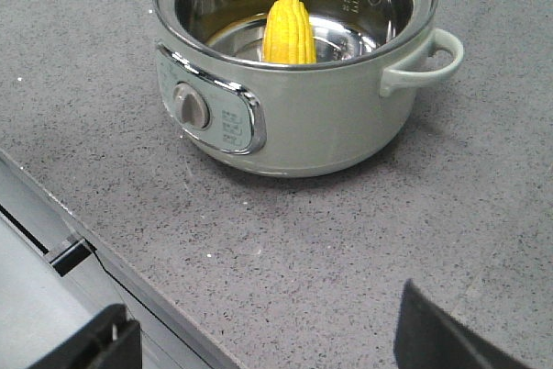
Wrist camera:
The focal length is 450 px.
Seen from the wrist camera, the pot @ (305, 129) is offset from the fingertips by 34 mm right.
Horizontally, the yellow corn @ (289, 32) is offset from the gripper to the right.
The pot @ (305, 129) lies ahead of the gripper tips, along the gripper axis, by 257 mm.
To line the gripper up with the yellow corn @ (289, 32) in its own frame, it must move 77 mm up.
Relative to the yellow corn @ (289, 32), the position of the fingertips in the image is lower.
